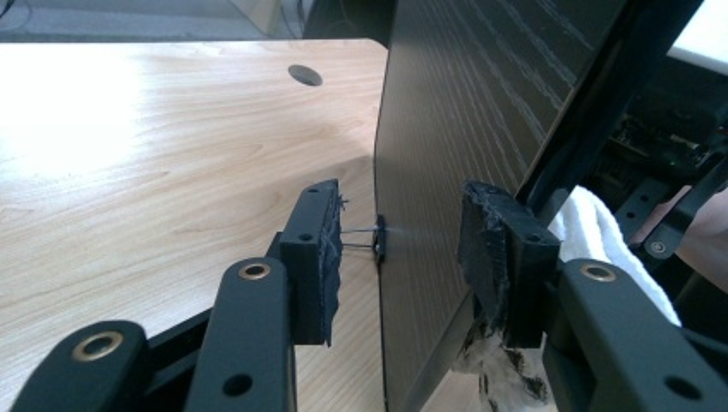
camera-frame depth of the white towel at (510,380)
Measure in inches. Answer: 5.0 inches
